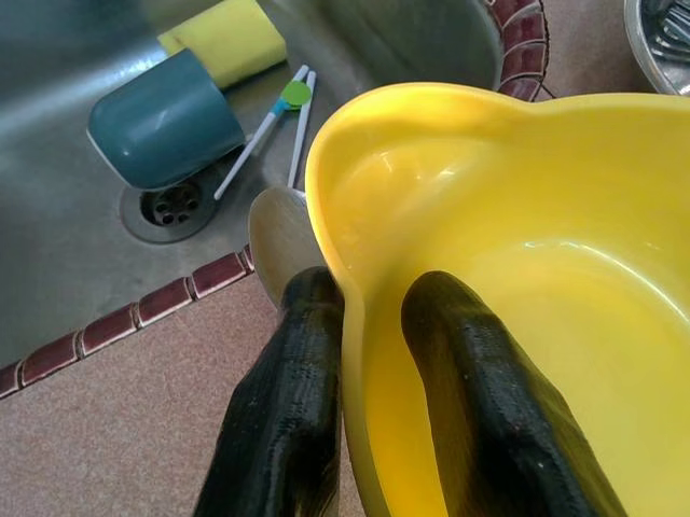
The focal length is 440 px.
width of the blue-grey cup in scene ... 9.2 cm
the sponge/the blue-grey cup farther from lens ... the sponge
